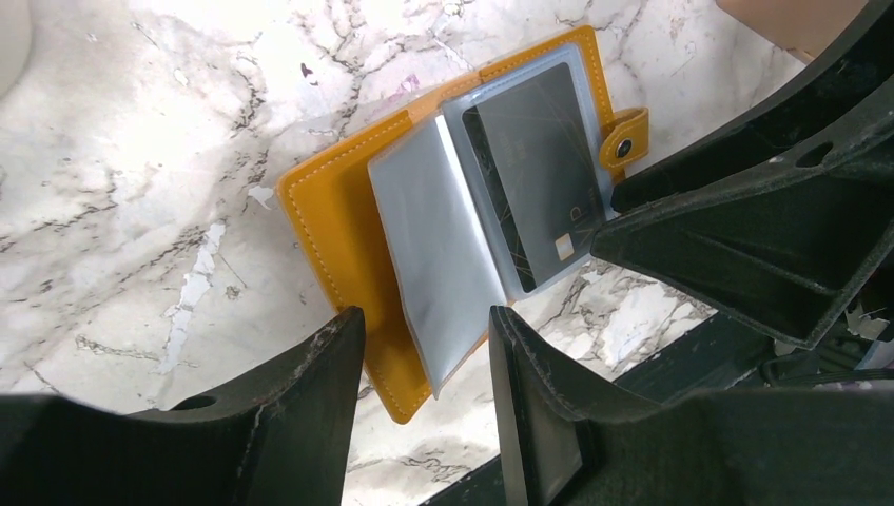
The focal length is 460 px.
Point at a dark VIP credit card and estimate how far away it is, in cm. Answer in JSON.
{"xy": [523, 125], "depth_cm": 18.3}
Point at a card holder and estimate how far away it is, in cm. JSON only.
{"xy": [324, 190], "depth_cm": 13.3}
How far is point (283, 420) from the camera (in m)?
0.07
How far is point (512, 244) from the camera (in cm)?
19.6
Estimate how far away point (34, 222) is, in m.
0.14
